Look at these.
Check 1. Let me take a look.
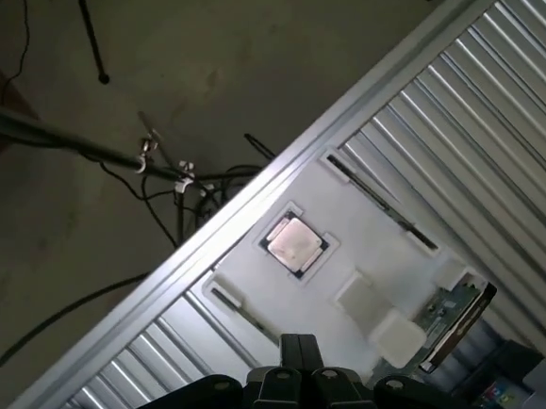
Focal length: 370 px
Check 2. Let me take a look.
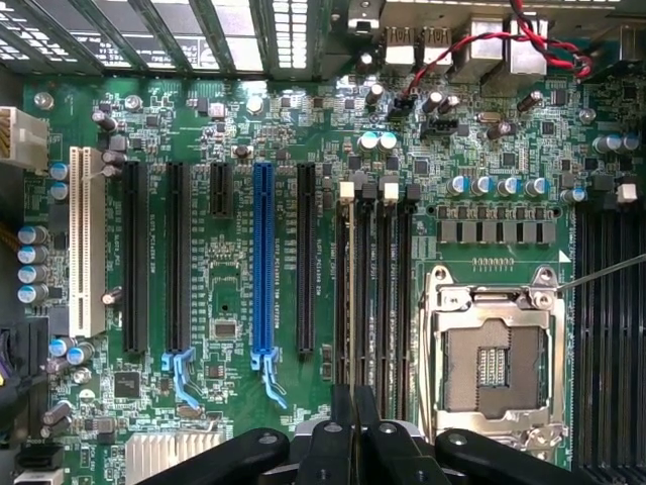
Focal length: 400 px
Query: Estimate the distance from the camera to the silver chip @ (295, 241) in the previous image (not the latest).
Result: approx. 14.0 inches
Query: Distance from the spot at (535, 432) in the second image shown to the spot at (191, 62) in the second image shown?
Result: approx. 9.7 inches
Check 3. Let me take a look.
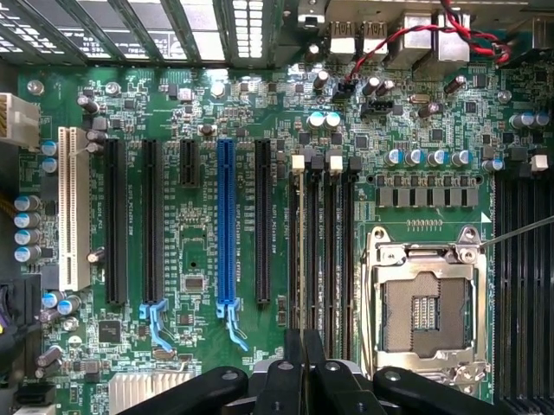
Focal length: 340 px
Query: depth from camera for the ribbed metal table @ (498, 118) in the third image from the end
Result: approx. 15.2 inches
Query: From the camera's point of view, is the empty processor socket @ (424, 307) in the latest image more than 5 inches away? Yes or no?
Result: yes
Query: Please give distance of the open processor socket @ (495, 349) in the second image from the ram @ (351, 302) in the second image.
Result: approx. 3.1 inches
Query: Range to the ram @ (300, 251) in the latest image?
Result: approx. 7.5 inches
